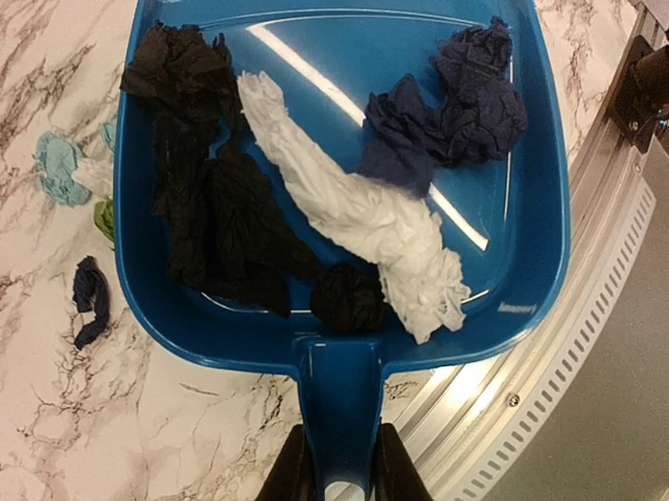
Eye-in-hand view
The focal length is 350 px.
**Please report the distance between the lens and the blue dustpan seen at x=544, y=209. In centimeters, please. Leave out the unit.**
8.2

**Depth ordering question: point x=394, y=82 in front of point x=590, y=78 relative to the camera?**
yes

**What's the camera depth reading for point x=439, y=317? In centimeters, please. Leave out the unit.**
8.0

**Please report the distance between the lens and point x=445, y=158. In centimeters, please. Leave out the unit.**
8.5

